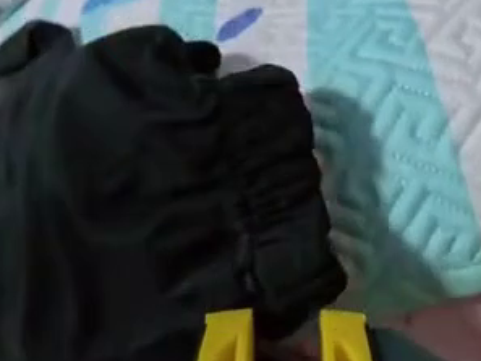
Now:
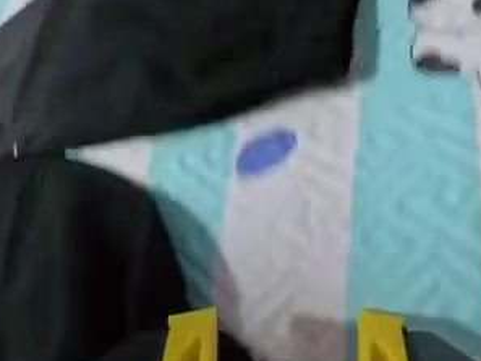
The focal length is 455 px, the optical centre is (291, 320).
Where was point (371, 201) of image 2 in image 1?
[320, 12]
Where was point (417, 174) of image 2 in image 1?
out of view
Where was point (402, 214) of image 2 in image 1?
[344, 8]
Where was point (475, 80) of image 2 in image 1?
out of view
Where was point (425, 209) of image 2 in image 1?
[360, 0]
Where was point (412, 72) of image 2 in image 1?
out of view
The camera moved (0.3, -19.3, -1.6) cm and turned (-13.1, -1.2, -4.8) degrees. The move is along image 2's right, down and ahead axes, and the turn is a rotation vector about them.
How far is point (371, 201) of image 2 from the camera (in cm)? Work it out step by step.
Same point in image 1: (320, 12)
Lens distortion: too large to triangulate
Depth ≈ 22.3 cm
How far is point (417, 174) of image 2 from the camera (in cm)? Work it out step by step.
Same point in image 1: out of view, so can't triangulate
Depth ≈ 21.3 cm
